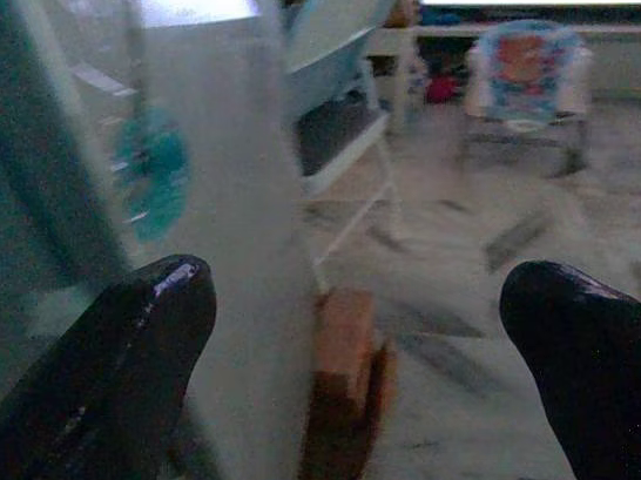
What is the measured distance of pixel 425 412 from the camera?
36.28 inches

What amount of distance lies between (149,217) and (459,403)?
0.84 m

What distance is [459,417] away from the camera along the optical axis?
909mm

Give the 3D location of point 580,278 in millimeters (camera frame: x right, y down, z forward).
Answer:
(47, 7, 84)

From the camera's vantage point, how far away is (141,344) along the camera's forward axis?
70mm

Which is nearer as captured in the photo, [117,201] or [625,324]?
[625,324]

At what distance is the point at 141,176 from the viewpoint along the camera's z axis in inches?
9.78

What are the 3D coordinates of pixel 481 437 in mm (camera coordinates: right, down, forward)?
(303, 370, 876)

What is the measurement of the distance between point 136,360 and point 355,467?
2.722ft

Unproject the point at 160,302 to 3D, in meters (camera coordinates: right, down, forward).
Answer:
(-0.026, 0.010, 0.078)

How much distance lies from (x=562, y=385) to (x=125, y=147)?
8.57 inches

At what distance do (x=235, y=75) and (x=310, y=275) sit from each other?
0.47 meters

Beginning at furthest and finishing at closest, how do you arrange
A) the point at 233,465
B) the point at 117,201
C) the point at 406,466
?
the point at 406,466 > the point at 233,465 > the point at 117,201

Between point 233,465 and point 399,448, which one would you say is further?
point 399,448

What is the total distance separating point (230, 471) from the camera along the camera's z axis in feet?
1.26

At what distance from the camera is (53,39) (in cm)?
18.8

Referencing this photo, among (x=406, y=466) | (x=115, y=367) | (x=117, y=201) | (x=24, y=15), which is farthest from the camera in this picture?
(x=406, y=466)

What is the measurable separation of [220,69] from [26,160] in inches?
7.99

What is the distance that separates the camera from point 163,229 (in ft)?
0.89

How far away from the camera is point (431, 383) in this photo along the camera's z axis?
38.22 inches

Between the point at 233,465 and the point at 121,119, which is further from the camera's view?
the point at 233,465

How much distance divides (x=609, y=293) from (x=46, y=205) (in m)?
0.22

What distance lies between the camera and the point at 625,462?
6.4cm
